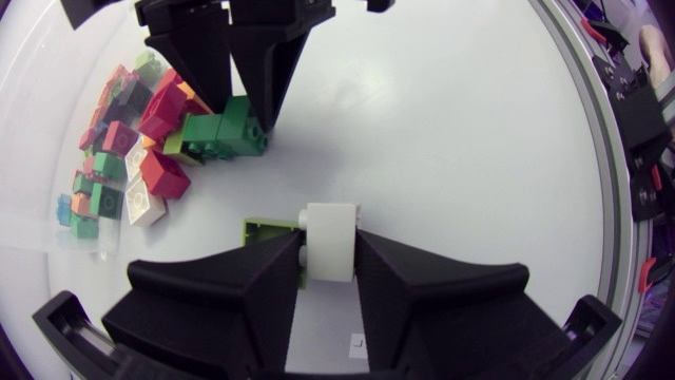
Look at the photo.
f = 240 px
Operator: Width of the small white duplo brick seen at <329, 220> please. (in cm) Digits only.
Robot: 1.8
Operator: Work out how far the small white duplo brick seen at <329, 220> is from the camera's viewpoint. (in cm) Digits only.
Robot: 9.0
